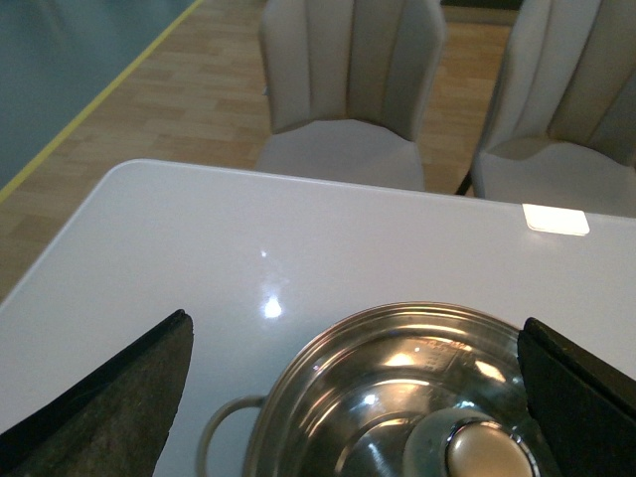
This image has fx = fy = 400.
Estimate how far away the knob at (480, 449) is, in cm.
19.2
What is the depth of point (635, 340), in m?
0.457
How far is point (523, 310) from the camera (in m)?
0.481
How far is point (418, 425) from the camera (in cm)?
22.1
